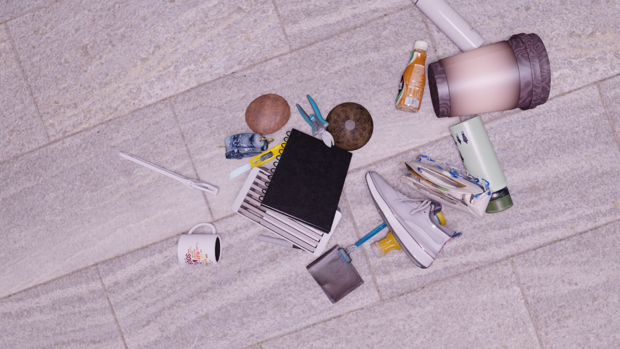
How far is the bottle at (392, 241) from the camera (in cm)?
108.2
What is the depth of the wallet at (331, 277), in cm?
110.9
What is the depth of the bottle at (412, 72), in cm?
106.6
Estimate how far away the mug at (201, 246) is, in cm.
110.5
